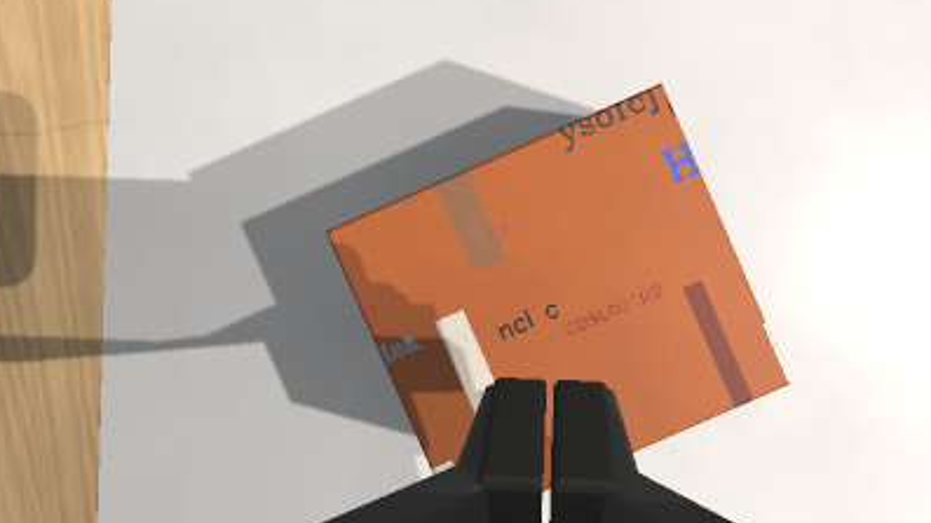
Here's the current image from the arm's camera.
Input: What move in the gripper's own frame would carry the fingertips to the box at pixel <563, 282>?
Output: 0.2 centimeters right / 0.4 centimeters up / 3.8 centimeters forward.
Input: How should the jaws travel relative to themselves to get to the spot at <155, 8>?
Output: 10.8 centimeters left / 5.1 centimeters up / 10.6 centimeters forward.
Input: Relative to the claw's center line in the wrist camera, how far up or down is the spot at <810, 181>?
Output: 0.8 centimeters up.
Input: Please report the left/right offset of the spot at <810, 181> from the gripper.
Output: 6.8 centimeters right.
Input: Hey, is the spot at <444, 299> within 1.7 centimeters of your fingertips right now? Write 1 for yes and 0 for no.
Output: 0
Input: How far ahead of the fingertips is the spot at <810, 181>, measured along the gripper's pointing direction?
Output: 9.3 centimeters.
